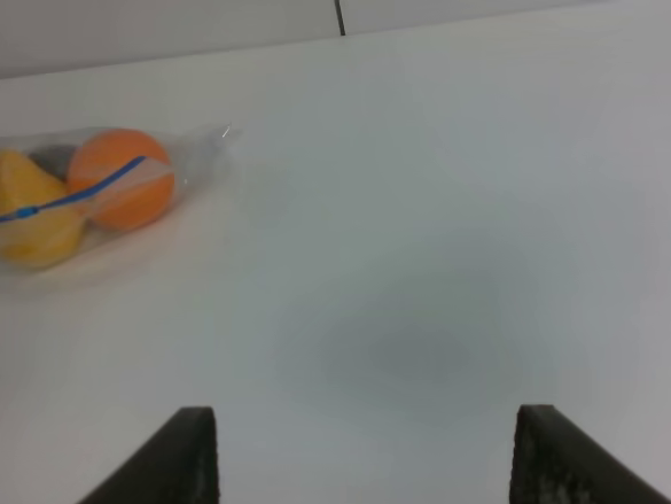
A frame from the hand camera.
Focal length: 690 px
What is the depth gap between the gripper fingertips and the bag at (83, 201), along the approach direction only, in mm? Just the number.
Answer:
381
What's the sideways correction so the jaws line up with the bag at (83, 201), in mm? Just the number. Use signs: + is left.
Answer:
185
